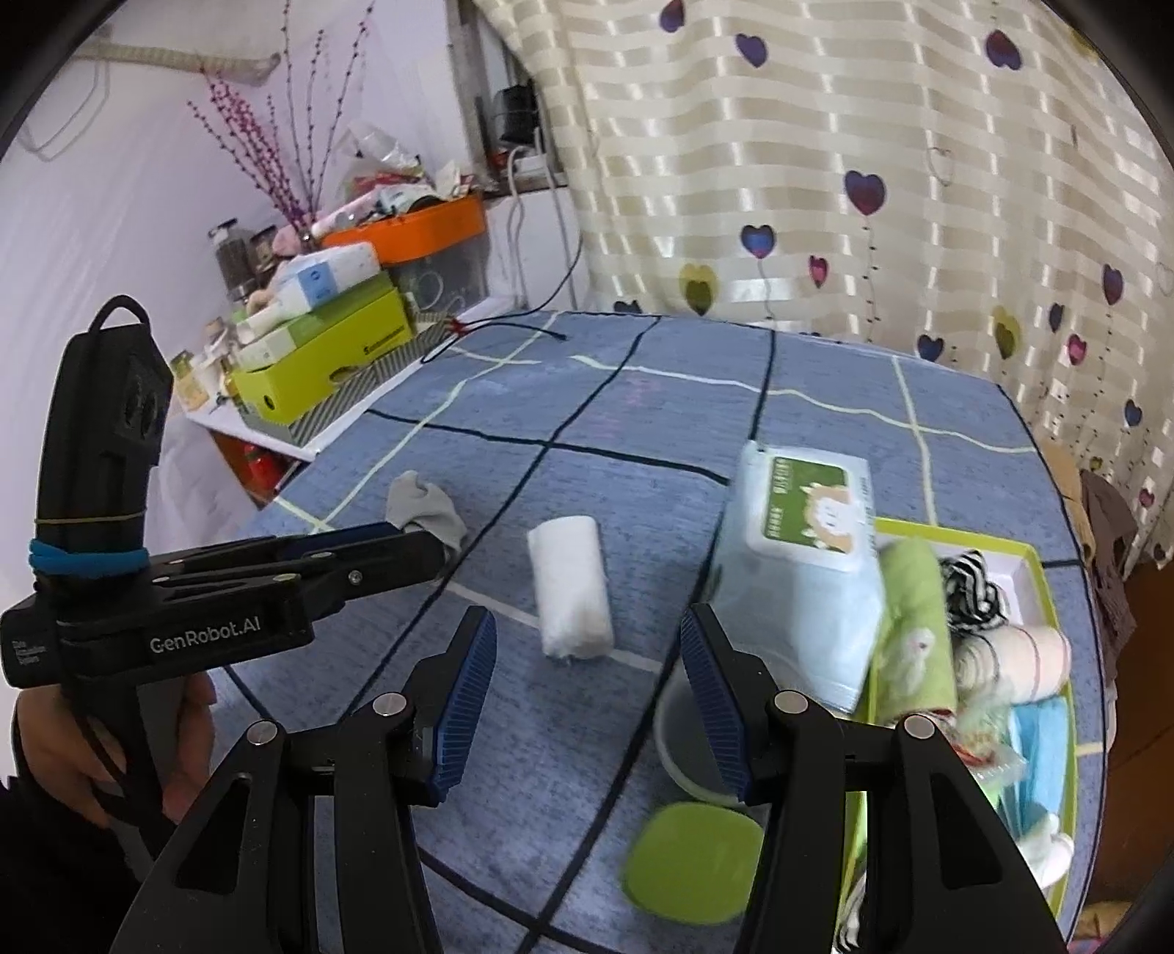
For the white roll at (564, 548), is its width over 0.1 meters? Nope.
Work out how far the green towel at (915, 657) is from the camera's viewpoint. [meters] 0.161
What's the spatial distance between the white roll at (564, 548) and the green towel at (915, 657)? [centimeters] 21.6
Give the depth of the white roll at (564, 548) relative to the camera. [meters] 0.289
